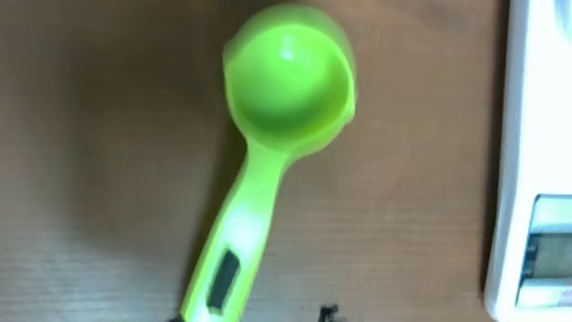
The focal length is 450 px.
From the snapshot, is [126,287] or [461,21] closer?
[126,287]

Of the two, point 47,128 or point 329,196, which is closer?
point 47,128

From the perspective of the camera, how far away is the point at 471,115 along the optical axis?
20.6 centimetres

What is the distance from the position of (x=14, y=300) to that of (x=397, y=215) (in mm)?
156

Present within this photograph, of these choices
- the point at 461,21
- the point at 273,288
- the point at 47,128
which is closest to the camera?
the point at 47,128

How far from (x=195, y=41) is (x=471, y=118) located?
0.125 meters

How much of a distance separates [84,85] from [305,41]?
0.269 ft

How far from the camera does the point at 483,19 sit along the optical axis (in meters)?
0.207

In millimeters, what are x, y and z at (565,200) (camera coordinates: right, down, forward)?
(118, 17, 195)

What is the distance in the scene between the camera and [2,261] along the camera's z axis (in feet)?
0.501

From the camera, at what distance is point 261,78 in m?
0.165

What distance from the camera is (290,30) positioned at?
0.157 meters

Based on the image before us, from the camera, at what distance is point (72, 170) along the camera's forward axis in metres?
0.160

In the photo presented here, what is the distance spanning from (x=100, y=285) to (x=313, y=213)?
0.088 meters

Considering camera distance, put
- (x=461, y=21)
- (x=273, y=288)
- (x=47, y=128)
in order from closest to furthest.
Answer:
(x=47, y=128)
(x=273, y=288)
(x=461, y=21)

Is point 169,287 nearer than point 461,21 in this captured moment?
Yes

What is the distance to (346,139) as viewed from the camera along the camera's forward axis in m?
0.189

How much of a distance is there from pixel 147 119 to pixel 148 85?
13 mm

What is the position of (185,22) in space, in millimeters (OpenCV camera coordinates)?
(-39, -53, 171)

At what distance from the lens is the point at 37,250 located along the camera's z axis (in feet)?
0.512

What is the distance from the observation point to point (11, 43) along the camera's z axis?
0.506 ft

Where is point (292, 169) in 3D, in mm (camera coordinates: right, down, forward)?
(2, 4, 183)

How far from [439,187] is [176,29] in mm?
130
